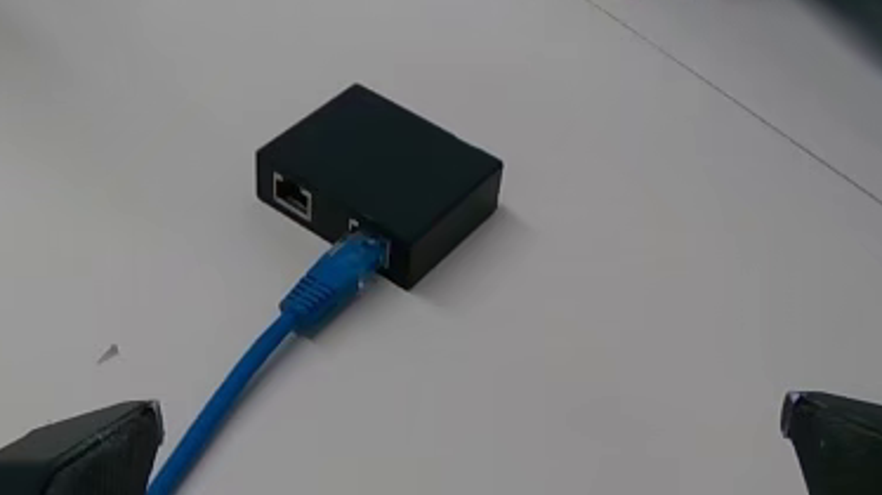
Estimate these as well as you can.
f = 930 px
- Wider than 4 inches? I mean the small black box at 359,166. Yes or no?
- no
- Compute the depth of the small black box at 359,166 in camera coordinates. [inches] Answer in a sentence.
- It's 10.0 inches away.
